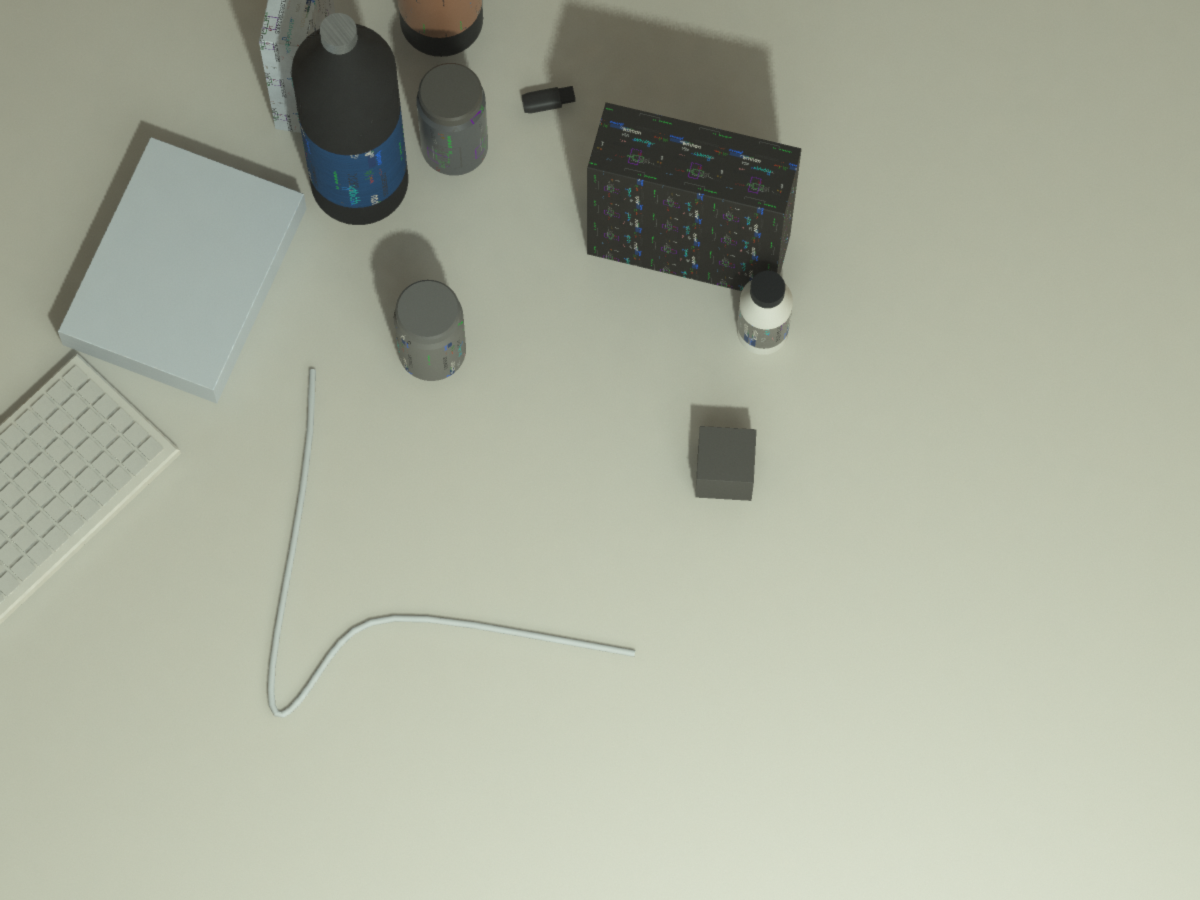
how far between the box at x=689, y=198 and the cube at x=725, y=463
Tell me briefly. ~0.23 meters
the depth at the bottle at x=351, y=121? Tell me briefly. I'd estimate 3.20 meters.
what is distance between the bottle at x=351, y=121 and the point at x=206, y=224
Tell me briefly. They're about 0.23 meters apart.
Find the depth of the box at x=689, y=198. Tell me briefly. I'd say 3.23 meters.
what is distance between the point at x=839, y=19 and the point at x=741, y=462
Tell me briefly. Roughly 0.46 meters in a straight line.
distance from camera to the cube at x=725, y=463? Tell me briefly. Roughly 3.29 meters.
